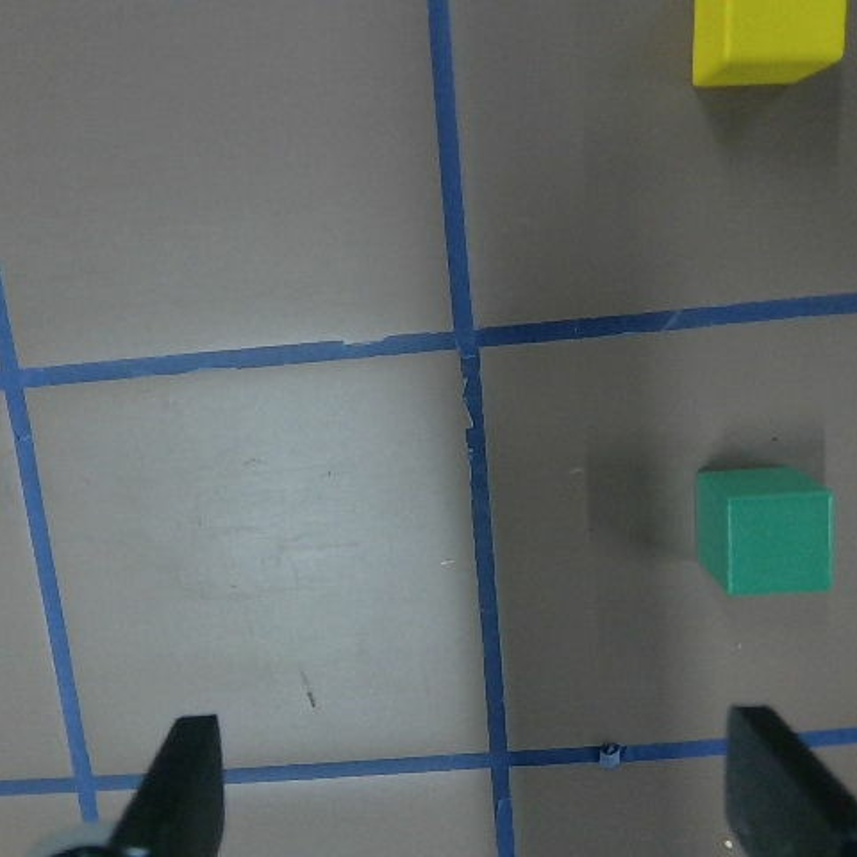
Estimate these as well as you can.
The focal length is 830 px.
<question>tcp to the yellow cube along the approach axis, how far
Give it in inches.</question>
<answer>8.2</answer>
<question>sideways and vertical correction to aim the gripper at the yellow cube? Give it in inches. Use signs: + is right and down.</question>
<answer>[+5.2, -7.8]</answer>
